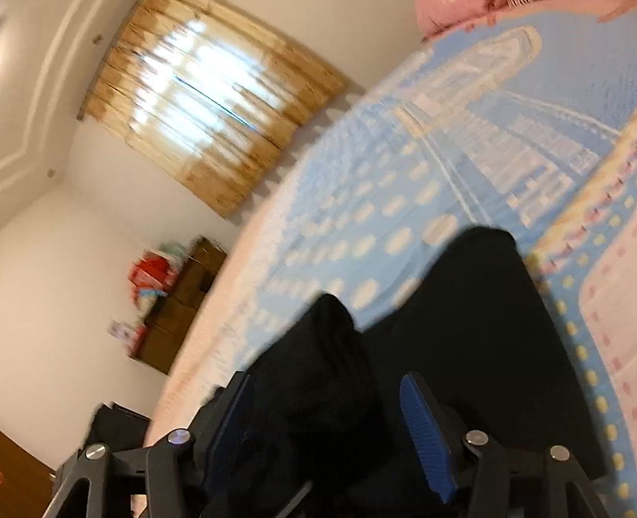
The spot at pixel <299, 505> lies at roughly 0.12 m from the camera.
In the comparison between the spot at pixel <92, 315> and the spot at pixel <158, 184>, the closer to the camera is the spot at pixel <92, 315>.
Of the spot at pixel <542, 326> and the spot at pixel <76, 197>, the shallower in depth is the spot at pixel <542, 326>.
